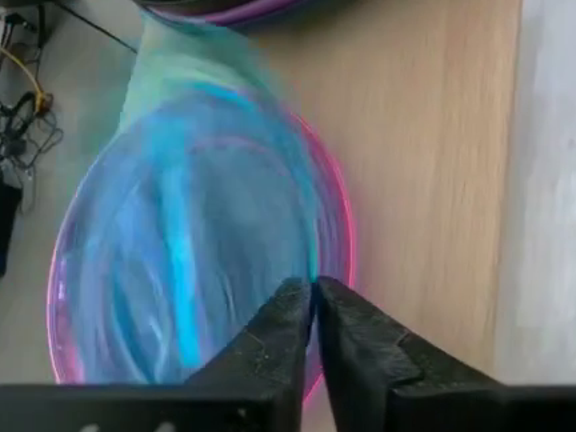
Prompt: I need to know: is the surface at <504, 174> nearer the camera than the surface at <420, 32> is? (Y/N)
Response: Y

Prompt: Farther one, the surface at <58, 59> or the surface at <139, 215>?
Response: The surface at <58, 59>

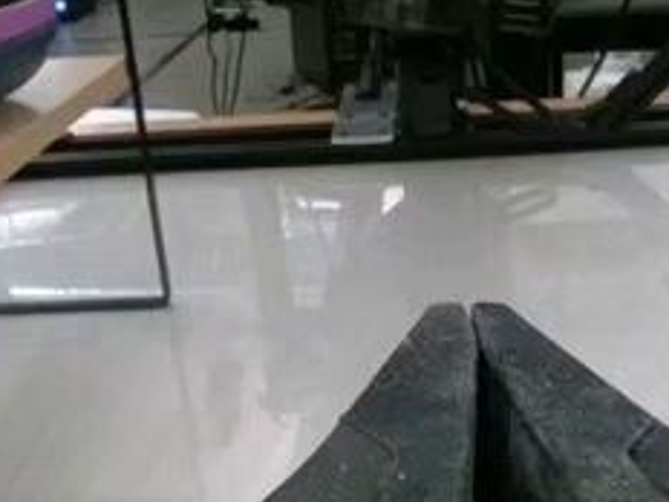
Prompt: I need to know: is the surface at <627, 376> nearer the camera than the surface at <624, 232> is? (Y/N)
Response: Y

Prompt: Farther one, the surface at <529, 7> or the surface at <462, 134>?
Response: The surface at <462, 134>

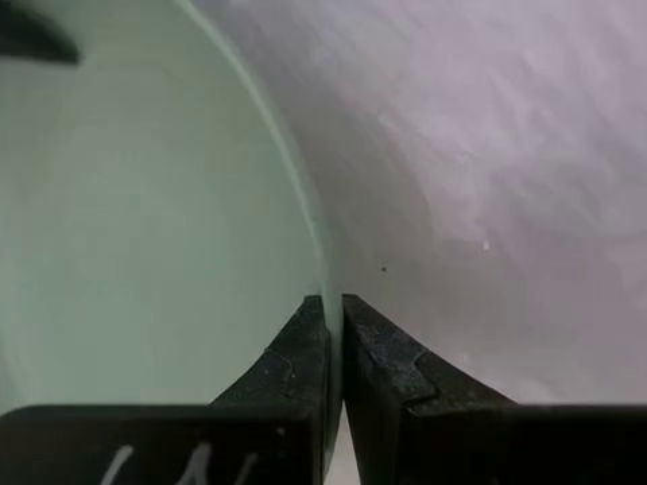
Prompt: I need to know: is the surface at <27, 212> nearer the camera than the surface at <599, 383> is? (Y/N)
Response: N

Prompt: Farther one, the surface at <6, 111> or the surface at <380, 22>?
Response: The surface at <6, 111>

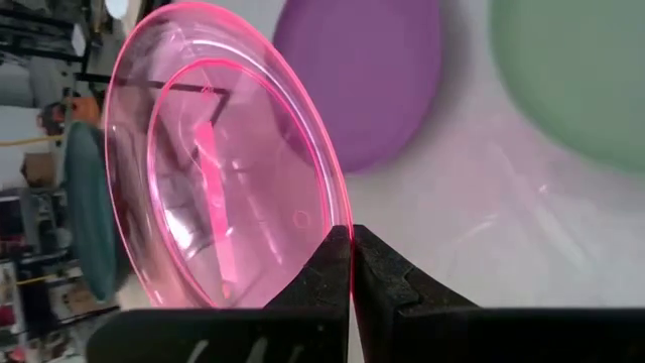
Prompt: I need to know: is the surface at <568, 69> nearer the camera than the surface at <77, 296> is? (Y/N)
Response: Y

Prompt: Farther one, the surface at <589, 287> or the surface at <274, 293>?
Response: The surface at <589, 287>

